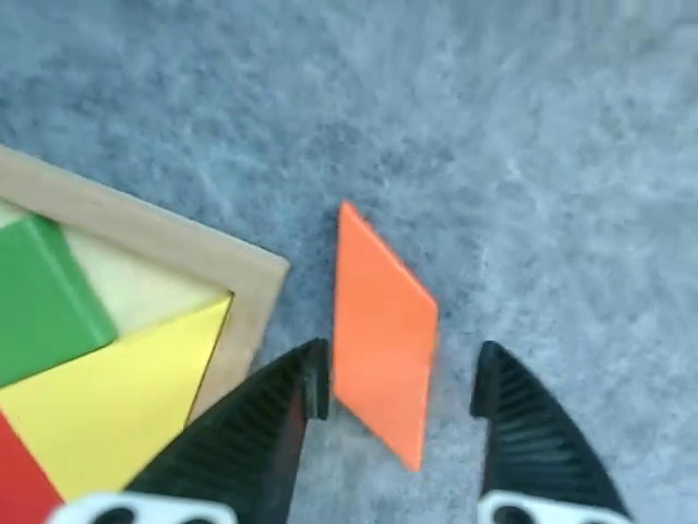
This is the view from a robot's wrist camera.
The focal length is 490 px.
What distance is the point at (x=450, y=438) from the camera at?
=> about 141 mm
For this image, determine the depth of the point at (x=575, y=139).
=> about 118 mm
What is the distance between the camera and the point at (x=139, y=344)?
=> about 124 mm
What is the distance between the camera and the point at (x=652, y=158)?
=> about 119 mm
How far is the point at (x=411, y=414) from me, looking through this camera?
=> about 132 mm
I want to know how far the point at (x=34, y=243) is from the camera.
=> about 117 mm
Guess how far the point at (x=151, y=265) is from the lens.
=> about 125 mm
